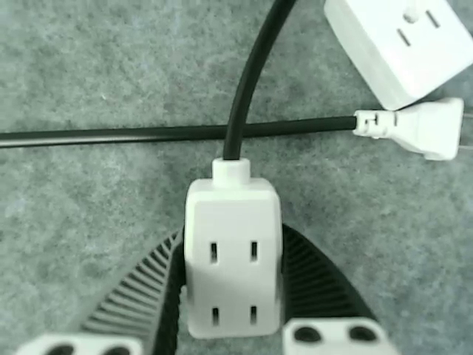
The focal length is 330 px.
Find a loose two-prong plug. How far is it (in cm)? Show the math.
Position in the image: (417, 129)
Edge pixels: (355, 129), (460, 129)
Span in pixels = 460 - 355 = 105 px
Actual span: about 3.9 cm
Distance = focal length * actual span / span in pixels = 330 * 3.9 / 105 = 12.3 cm
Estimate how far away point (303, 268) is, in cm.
9.7
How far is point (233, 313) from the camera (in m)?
0.105
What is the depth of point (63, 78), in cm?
12.1
